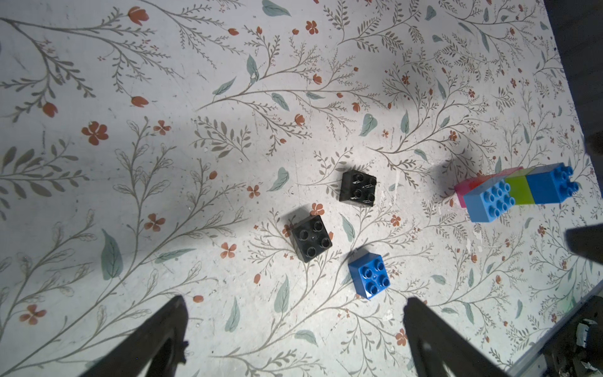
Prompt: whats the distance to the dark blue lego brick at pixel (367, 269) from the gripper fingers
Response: Around 0.133 m

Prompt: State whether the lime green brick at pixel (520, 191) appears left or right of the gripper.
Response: Right

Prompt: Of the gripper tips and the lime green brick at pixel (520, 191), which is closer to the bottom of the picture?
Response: The gripper tips

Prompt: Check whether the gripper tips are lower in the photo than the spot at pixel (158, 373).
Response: No

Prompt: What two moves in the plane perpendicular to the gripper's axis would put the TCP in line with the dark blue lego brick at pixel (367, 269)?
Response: 0.065 m right, then 0.072 m down

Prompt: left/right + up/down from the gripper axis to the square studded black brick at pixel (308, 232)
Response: 0.007 m right, then 0.033 m down

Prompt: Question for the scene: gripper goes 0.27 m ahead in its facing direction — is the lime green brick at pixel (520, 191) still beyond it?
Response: No

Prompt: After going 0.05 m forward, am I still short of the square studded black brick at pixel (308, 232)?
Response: Yes

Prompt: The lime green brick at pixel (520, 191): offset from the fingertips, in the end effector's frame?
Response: 0.246 m right, then 0.021 m down, then 0.147 m forward

